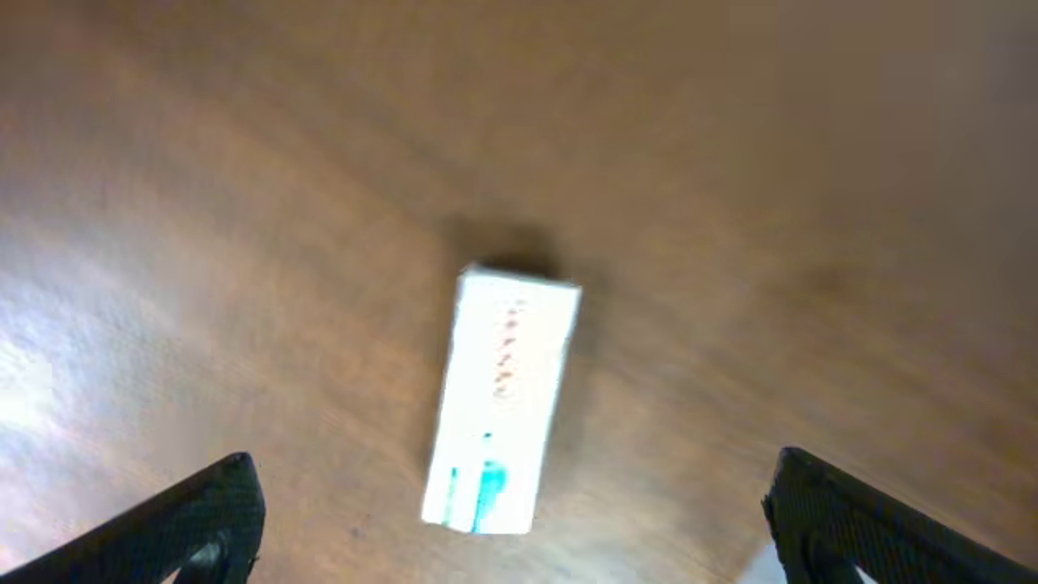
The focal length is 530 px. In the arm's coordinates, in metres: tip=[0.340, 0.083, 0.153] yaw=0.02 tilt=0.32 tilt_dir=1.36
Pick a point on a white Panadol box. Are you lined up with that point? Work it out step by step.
White Panadol box: at (516, 309)
Going straight down, the gripper lands at: (495, 325)
Gap right in the image ≈ 0.010 m
Gap up in the image ≈ 0.008 m
Image right, in the arm's axes = (cos(yaw), sin(yaw)) = (cos(0.02), sin(0.02)) = (1.000, 0.020)
Image up, in the arm's axes = (-sin(yaw), cos(yaw)) = (-0.020, 1.000)
Move = gap right × image right + gap up × image up = 0.010 × (1.000, 0.020) + 0.008 × (-0.020, 1.000) = (0.010, 0.008) m
New position = tip + move = (0.340, 0.083) + (0.010, 0.008) = (0.350, 0.091) m
Length of the move = √(0.010² + 0.008²) = 0.013 m
Lined up (within 0.02 m)? 0.013 < 0.02, so yes
